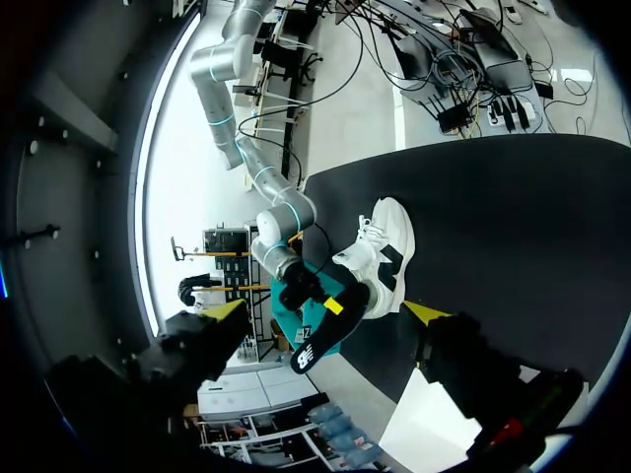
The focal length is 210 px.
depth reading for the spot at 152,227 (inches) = 97.2
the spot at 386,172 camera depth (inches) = 20.3
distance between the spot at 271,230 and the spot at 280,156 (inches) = 127.0
